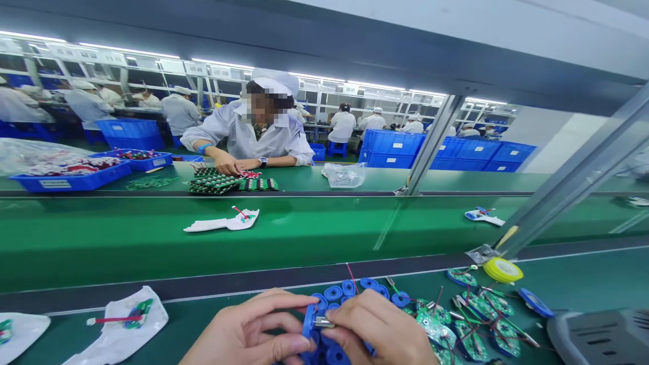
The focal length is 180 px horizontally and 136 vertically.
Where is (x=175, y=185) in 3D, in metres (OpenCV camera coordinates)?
(-0.497, 0.014, 0.616)

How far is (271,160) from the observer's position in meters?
0.883

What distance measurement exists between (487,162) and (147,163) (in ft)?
11.107

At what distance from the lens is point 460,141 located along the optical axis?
78.29 inches

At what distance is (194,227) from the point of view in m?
0.418

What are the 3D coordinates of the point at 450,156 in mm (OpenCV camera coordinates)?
(1571, -423, 2095)

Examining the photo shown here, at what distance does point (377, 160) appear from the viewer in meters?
1.948

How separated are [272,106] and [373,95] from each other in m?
4.102

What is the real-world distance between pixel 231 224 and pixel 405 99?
15.287ft

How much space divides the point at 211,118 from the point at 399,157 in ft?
5.908

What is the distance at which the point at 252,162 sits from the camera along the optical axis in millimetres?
801

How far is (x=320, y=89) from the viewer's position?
333.8 centimetres

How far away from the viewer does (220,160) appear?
692 millimetres

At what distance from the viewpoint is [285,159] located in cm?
89.7

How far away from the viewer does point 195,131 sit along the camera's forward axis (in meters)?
0.795

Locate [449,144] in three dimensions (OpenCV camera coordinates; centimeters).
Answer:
(150.7, -60.6, 202.4)
